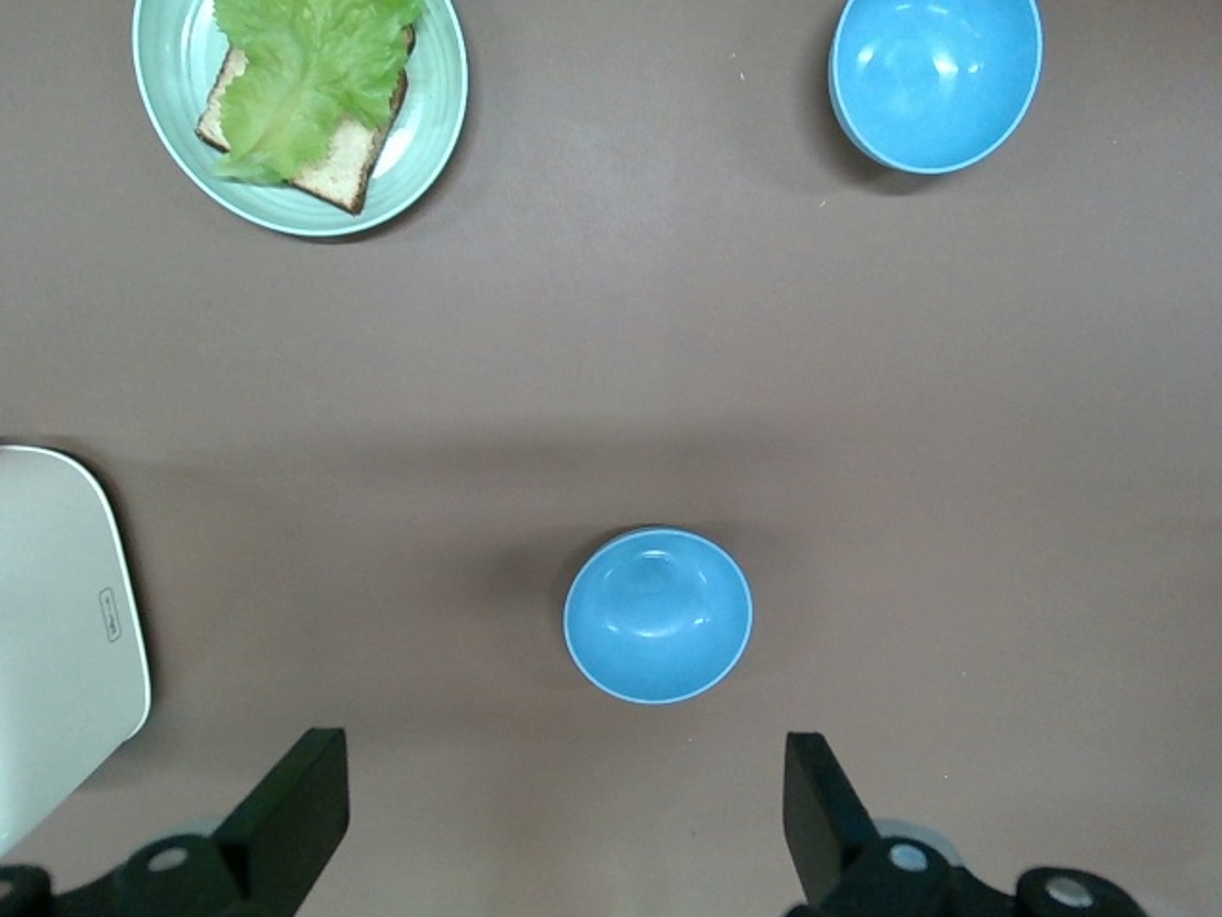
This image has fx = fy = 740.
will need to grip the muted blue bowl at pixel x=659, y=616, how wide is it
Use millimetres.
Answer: 137 millimetres
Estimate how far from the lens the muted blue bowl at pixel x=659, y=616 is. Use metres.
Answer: 0.571 metres
